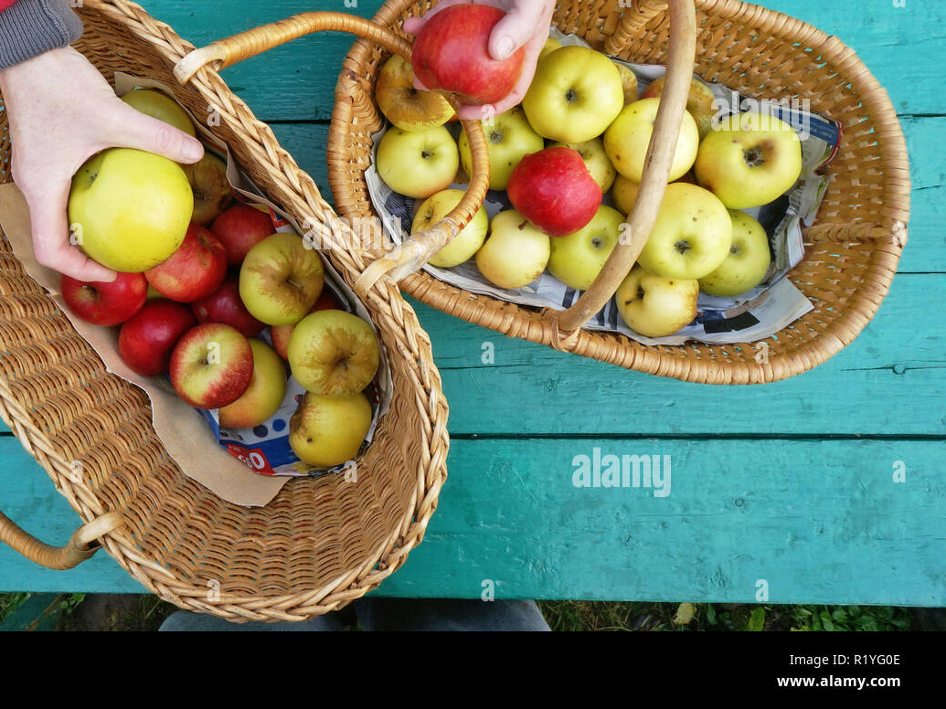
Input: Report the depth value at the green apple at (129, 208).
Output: 22.8 inches
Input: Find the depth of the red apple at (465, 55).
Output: 23.5 inches
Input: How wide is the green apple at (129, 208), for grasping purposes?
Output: 3.4 inches
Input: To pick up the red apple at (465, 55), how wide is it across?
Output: 2.8 inches
